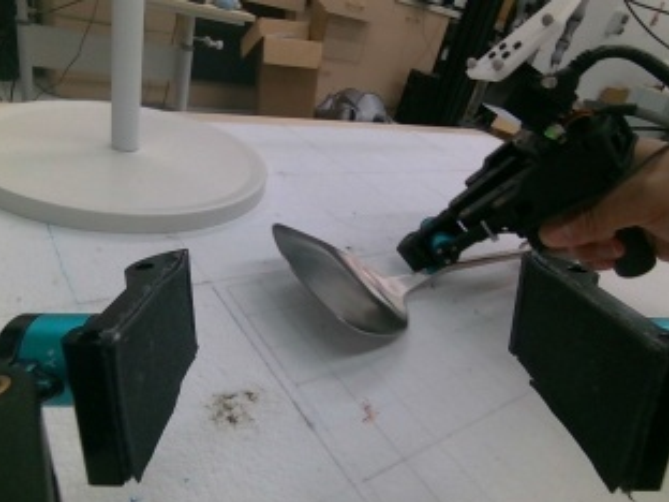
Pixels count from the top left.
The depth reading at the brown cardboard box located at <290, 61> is 87.0 in.
